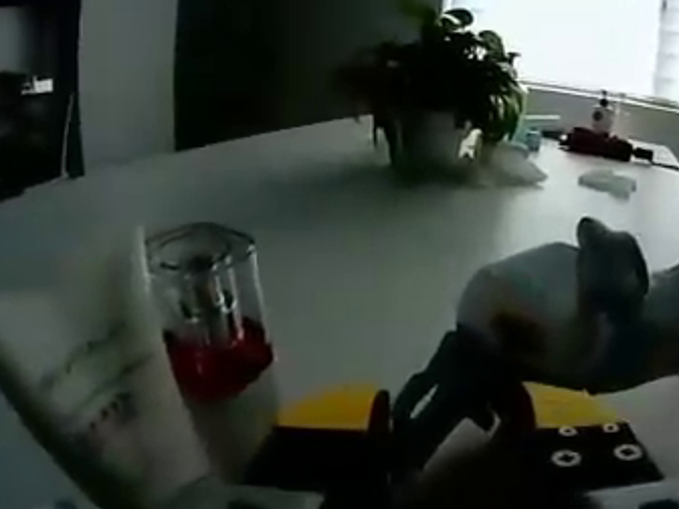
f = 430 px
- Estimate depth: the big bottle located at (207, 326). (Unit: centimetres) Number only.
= 13.9
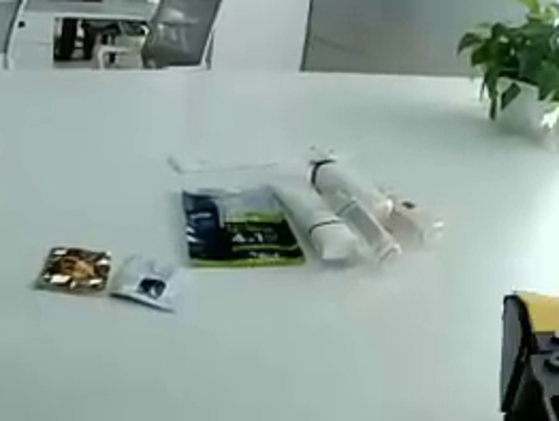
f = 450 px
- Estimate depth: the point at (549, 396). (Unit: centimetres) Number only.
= 7.1
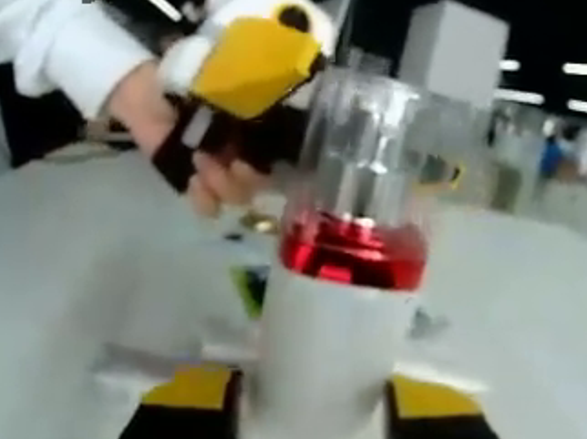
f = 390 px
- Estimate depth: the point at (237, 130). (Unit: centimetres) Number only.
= 20.2
